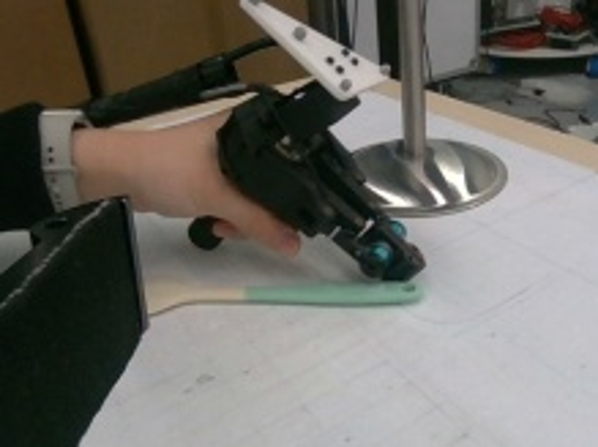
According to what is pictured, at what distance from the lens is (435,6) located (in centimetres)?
275.6

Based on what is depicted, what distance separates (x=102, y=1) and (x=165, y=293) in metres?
1.594

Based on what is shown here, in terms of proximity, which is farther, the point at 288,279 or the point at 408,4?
the point at 408,4

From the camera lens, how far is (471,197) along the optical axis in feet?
1.421

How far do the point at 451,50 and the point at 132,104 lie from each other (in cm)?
276.8

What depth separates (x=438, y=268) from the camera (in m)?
0.366

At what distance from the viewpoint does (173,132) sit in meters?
0.351

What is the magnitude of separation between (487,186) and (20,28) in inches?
66.51

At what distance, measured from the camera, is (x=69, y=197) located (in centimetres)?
35.3

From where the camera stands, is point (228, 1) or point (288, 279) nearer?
point (288, 279)

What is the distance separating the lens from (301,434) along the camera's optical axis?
269mm

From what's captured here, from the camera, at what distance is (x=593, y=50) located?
277.1 cm

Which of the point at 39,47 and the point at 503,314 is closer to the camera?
the point at 503,314

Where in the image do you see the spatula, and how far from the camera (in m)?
(326, 293), 0.354 m

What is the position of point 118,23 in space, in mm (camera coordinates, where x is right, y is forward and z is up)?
(-524, 1776, 592)

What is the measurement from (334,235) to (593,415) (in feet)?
0.514

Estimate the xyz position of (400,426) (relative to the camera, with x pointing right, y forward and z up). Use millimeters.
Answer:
(45, 265, -90)

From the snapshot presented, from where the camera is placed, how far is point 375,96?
68.7 cm
